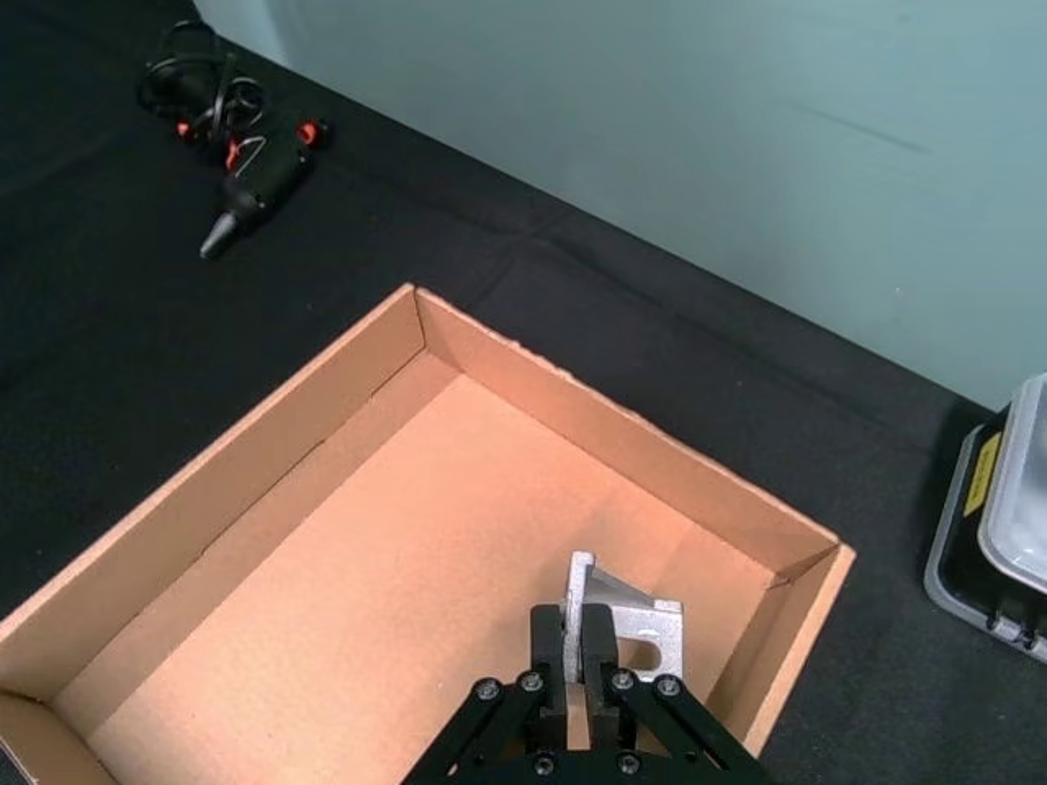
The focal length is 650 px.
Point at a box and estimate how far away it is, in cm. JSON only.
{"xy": [292, 614], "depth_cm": 23.5}
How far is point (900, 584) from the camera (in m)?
0.247
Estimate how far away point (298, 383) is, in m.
0.249
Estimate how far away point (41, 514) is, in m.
0.259
